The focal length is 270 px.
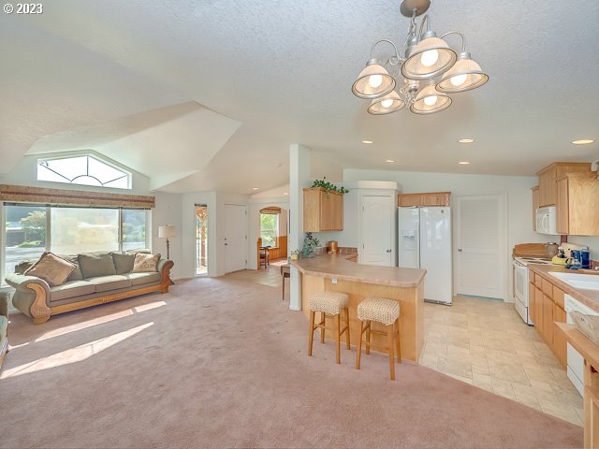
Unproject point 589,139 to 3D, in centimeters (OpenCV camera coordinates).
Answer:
(274, -80, 258)

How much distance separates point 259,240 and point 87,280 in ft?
15.0

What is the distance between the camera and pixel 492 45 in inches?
56.4

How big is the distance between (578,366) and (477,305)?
8.51 ft

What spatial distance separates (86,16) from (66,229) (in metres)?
5.09

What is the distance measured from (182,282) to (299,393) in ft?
16.8

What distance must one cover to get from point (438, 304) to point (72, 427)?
4.95 m

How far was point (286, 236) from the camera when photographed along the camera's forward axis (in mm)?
11578

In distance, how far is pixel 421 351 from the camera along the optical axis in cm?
303

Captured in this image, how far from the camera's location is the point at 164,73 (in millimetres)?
2420

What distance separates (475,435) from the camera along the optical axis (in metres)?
1.83

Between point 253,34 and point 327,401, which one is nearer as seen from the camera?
point 253,34

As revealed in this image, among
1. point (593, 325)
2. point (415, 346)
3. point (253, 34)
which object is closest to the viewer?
point (593, 325)

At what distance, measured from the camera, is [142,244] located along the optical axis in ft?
21.4

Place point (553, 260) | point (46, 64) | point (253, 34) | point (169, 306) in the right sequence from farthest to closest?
point (169, 306) > point (553, 260) > point (46, 64) > point (253, 34)

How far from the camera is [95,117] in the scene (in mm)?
3301

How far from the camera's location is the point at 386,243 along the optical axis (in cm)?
510

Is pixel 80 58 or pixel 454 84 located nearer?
pixel 454 84

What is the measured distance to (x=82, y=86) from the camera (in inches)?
101

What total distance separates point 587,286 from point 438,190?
2947 mm

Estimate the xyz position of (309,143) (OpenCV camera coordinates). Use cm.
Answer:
(15, -121, 408)

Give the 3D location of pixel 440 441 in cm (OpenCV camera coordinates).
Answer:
(92, 142, 178)
